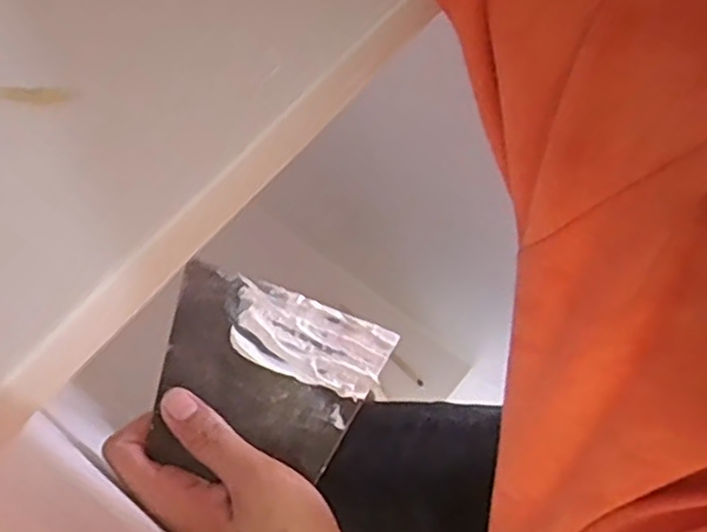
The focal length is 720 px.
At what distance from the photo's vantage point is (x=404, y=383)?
1037mm

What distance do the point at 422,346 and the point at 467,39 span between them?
91.3 cm

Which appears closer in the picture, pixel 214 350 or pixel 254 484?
pixel 254 484

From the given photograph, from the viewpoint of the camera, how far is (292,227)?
3.506 feet

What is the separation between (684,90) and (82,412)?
589 millimetres

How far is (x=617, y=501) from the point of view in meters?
0.239

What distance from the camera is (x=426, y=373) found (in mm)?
1072

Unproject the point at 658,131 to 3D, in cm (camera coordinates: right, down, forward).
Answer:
(6.8, -3.0, 16.1)

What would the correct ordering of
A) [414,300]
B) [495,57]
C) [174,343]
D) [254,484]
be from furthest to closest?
[414,300]
[174,343]
[254,484]
[495,57]

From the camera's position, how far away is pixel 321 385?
353 mm

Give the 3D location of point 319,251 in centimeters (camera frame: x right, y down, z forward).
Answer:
(-5.1, -2.2, 107.8)

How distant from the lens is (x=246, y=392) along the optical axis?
0.345 meters

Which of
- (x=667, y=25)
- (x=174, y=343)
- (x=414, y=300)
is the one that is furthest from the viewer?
(x=414, y=300)

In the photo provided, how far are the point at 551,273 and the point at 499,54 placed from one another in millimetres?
72

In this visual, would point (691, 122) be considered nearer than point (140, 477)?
Yes

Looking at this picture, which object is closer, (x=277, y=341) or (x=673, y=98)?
(x=673, y=98)

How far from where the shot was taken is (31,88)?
162mm

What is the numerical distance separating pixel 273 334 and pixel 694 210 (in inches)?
9.11

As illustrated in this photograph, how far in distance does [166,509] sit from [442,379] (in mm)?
794

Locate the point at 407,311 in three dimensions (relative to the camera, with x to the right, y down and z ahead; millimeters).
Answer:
(81, 68, 1082)

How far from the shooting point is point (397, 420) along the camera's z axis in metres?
0.592

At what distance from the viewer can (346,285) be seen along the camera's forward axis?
1.093 m

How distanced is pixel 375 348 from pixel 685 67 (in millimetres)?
240
